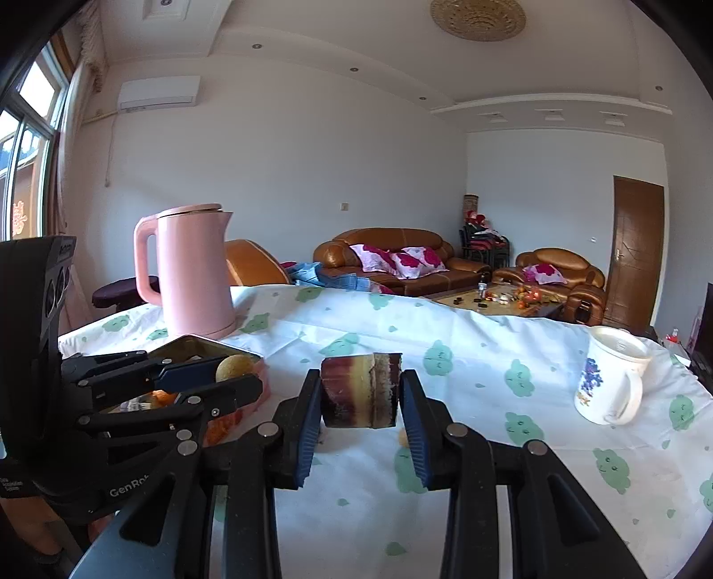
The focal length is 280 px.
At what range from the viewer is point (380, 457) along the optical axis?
212 mm

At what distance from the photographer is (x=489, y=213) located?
4.018 m

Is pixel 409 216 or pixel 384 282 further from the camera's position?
pixel 409 216

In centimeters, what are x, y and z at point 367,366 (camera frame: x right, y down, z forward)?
(0.3, 2.5, 11.4)

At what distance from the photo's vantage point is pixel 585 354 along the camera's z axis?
300mm

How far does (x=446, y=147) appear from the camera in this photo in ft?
12.315

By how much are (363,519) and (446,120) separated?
16.243ft

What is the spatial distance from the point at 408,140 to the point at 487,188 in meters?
1.644

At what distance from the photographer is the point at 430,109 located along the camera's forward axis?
3329 mm

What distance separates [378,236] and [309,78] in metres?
2.095

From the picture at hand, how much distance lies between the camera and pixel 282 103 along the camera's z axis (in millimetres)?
2194

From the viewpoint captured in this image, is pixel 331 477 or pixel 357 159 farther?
pixel 357 159

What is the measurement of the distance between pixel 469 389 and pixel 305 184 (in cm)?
278.4

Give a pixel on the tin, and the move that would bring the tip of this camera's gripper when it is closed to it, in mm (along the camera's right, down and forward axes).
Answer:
(201,341), offset (-218, 11, 198)

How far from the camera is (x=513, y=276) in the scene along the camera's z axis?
2.955 meters

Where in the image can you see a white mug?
(611, 379)

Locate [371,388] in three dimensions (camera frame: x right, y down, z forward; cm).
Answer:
(0.5, 3.4, 10.9)

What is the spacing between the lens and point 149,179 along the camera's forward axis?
1.670 m

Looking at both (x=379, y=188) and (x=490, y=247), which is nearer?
(x=379, y=188)
